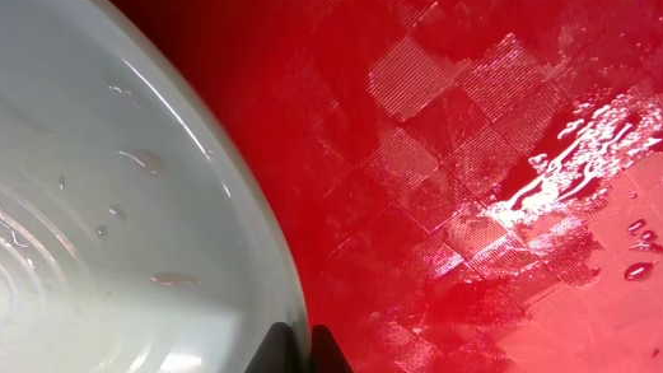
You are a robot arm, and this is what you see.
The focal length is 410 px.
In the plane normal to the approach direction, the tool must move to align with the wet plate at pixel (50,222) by 6.1 cm left and 2.3 cm up.
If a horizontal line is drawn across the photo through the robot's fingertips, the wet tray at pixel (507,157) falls above it.
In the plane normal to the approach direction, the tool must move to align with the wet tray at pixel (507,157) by 4.4 cm right and 4.2 cm up.
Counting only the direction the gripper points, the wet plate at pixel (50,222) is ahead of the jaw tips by 1.6 cm.
